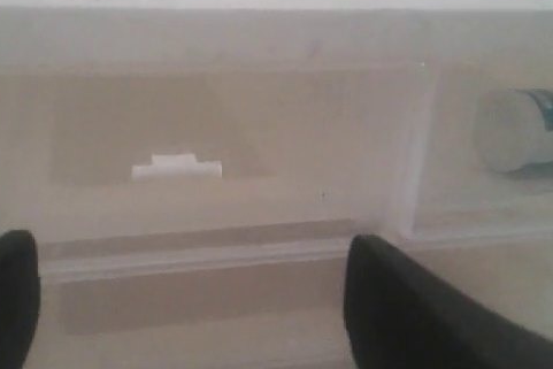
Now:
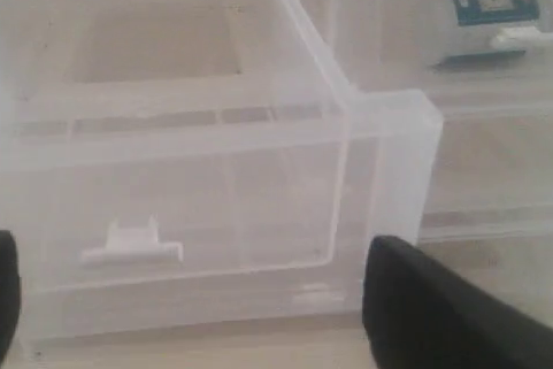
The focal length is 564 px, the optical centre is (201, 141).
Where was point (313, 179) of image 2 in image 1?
hidden
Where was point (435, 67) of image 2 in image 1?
[507, 173]
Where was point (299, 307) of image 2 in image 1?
out of view
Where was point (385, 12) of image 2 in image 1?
[469, 111]
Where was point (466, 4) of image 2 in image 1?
[549, 106]
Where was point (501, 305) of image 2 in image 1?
on the gripper
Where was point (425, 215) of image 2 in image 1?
hidden
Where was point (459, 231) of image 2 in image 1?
hidden
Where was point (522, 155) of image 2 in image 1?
out of view
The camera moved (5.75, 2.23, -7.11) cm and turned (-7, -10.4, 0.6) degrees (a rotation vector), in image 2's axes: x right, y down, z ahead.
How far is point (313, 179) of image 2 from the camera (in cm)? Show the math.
Same point in image 1: hidden, so can't triangulate
Depth ≈ 29.9 cm
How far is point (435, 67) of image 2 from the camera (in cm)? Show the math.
Same point in image 1: (507, 173)
Lens distortion: small
With the camera's turn undone = (507, 173) rotated by (7, 10.4, -0.6) degrees = (656, 99)
Disparity in x = 656 - 435 = 221 px
Pixels from centre = 656 - 201 = 455 px
Depth = (focal length * move right - pixels from centre * move ahead) / disparity = (564 * 5.75 - 455 * (-7.11)) / 221 = (3243 - (-3235.05)) / 221 = 6478.05 / 221 = 29.3 cm
